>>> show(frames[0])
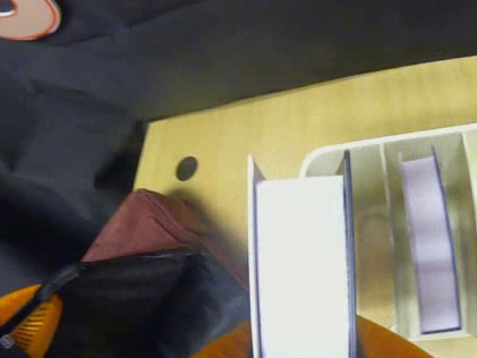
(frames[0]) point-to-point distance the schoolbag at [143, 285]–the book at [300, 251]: 15 inches
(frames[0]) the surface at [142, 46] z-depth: 19 inches
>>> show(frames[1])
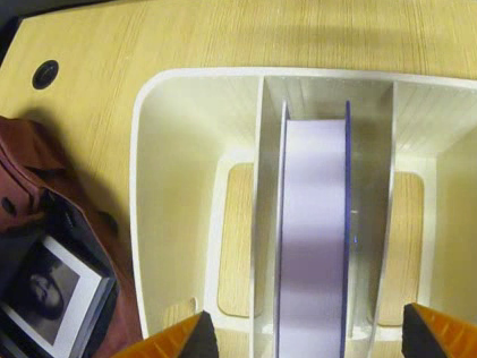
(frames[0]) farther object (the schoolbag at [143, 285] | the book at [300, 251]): The schoolbag
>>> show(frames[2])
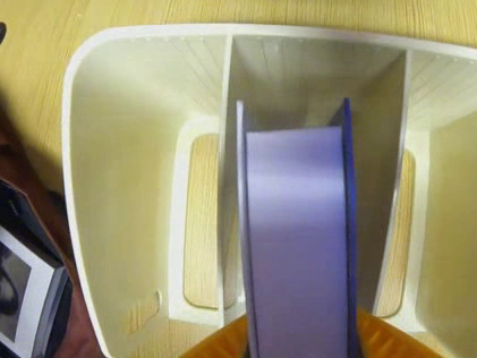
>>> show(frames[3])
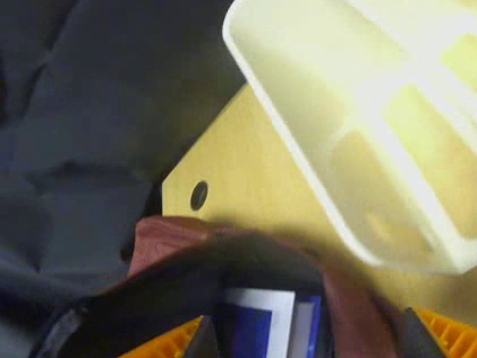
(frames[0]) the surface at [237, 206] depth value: 25 inches
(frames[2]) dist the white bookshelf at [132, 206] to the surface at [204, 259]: 4 inches
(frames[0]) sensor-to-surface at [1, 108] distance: 25 inches
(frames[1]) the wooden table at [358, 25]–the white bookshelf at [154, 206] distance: 14 inches
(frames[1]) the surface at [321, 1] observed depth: 17 inches
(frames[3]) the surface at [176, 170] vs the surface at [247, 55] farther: The surface at [176, 170]
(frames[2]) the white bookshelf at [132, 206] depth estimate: 10 inches
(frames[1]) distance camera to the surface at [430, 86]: 8 inches
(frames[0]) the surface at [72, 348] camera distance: 15 inches
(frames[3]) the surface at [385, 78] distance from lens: 12 inches
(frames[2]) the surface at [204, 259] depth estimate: 13 inches
